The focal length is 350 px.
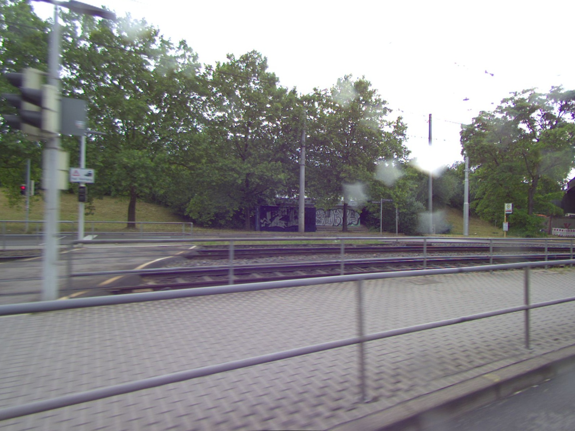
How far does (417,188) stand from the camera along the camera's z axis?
46.5 meters

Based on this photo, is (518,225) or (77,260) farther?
(518,225)

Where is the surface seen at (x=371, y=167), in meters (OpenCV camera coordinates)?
(8.11, -4.45, 33.93)

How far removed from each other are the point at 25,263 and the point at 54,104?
538cm

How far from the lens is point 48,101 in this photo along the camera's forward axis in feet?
15.2

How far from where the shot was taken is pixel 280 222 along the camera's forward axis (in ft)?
121

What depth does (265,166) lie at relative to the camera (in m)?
26.8

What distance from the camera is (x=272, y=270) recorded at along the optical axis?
9.30 m

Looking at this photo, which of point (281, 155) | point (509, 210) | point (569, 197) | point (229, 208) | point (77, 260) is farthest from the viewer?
point (569, 197)

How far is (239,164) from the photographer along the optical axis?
90.8 ft

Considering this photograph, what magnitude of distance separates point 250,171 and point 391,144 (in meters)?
14.0

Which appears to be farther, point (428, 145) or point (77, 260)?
point (428, 145)

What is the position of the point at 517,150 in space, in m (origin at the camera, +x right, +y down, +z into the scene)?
(26.00, -7.06, 39.84)

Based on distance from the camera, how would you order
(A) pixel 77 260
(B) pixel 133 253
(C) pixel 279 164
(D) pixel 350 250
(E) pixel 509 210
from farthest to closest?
(E) pixel 509 210 → (C) pixel 279 164 → (D) pixel 350 250 → (B) pixel 133 253 → (A) pixel 77 260

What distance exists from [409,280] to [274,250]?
22.6ft

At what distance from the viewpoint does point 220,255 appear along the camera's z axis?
12471mm

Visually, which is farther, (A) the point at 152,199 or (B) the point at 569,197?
(B) the point at 569,197

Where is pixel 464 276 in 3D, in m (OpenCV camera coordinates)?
(4.15, 1.38, 8.26)

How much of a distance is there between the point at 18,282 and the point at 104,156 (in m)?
18.8

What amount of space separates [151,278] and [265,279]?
2552 mm

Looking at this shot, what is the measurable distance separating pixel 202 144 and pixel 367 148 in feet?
48.3

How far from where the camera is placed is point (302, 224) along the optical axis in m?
30.0

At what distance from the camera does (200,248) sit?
44.6 ft
